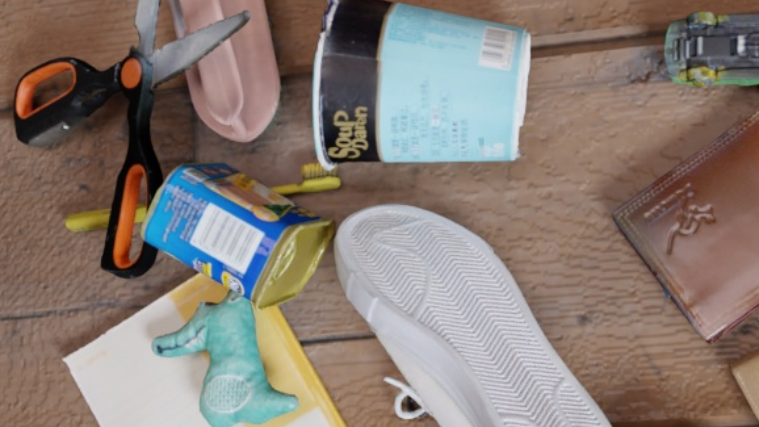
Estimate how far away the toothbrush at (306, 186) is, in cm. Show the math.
Edge pixels: (63, 220), (336, 174)
Actual size parallel to the image plane ≈ 18.2 cm
Size in pixels = √((336 - 63)² + (220 - 174)²) = 277 px
Focal length ≈ 1200 px
Depth = focal length · actual size / size in pixels = 1200 · 18.2 / 277 = 78.8 cm
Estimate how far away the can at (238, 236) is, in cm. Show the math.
Edge pixels: (158, 189), (312, 274)
Actual size parallel to the image plane ≈ 10.7 cm
Size in pixels = √((312 - 158)² + (274 - 189)²) = 176 px
Depth = focal length · actual size / size in pixels = 1200 · 10.7 / 176 = 73.0 cm
